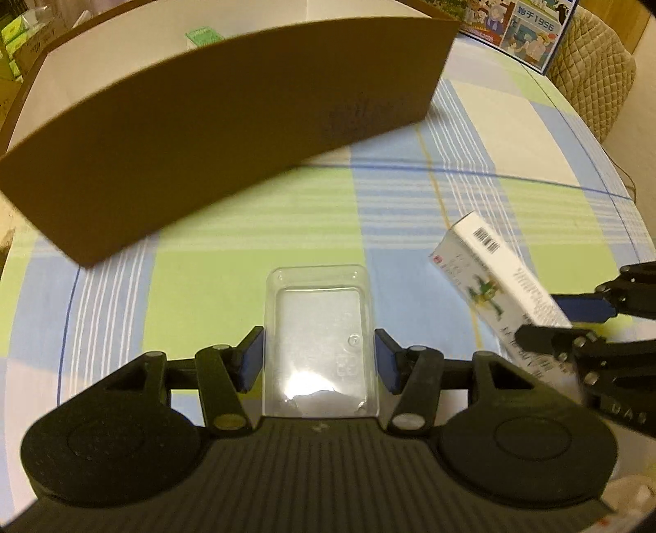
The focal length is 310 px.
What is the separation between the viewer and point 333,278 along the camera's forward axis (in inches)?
6.40

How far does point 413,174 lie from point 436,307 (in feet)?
0.383

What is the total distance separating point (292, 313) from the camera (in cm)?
15.0

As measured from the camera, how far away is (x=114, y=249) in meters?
0.188

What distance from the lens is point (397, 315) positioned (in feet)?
0.614

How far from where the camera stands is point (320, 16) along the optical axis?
311mm

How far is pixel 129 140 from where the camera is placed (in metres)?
0.132

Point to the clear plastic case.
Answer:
[317, 328]

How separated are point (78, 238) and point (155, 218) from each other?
2.33 inches

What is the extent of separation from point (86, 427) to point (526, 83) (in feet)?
2.019

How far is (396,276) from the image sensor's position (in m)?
0.200

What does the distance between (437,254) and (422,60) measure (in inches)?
6.17

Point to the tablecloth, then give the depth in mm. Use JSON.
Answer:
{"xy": [246, 229], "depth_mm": 211}

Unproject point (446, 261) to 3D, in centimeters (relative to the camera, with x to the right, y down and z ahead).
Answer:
(8.6, 0.1, 19.4)

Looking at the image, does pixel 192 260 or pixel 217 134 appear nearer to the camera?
pixel 217 134

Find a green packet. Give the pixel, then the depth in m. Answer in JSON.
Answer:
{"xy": [203, 36], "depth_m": 0.243}

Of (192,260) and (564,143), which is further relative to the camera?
(564,143)

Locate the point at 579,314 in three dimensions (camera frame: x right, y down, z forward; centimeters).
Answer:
(16.9, 3.5, 14.3)

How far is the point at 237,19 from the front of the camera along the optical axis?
0.288 metres

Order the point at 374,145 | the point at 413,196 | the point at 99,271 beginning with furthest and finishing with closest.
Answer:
the point at 374,145 > the point at 413,196 > the point at 99,271
